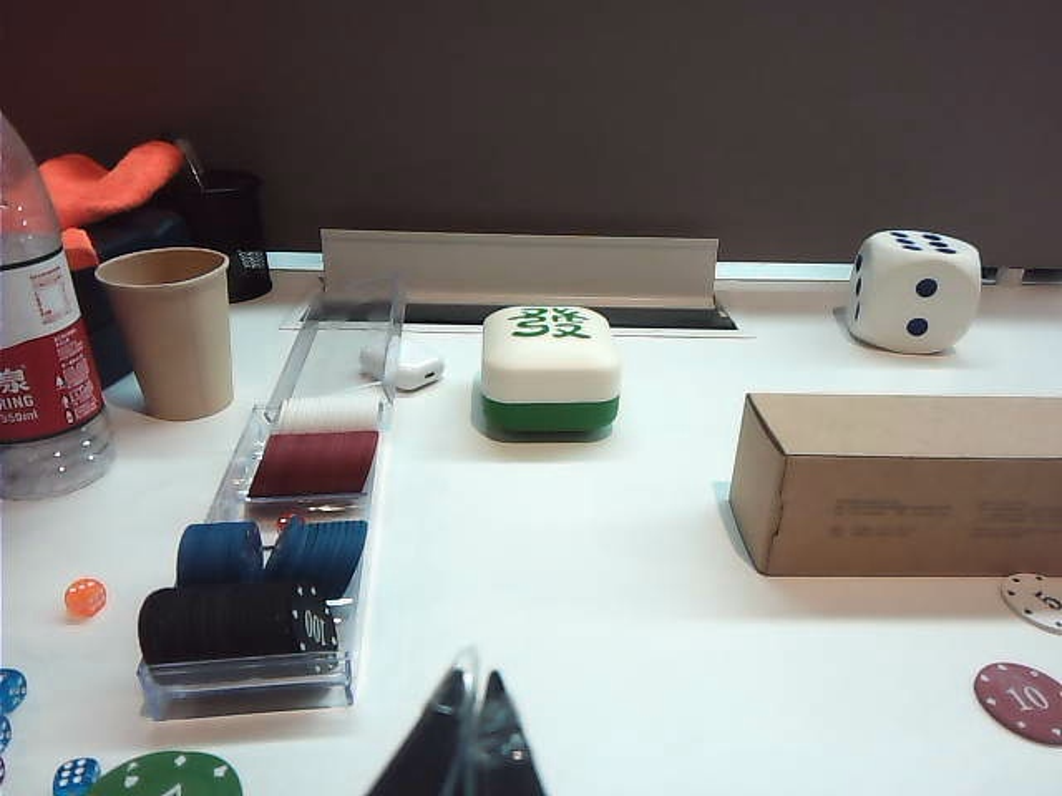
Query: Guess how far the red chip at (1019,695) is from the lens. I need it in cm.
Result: 30.1 centimeters.
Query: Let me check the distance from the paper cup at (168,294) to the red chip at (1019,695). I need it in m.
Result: 0.464 meters.
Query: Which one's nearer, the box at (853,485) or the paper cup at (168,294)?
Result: The box.
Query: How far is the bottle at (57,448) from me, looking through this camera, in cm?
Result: 39.6 centimeters.
